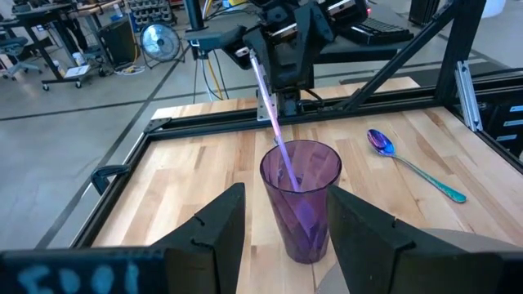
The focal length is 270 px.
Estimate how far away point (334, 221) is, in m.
0.094
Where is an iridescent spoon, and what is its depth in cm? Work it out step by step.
Location: (409, 163)
Opposite edges: (367, 133), (459, 202)
Span in the image = √((459 − 367)² + (202 − 133)²) = 115 px
Real span ≈ 19.8 cm
Depth = focal length × real span ÷ span in the image = 270 × 19.8 ÷ 115 = 46.5 cm
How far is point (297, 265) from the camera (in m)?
0.364
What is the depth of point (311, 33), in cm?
30.6
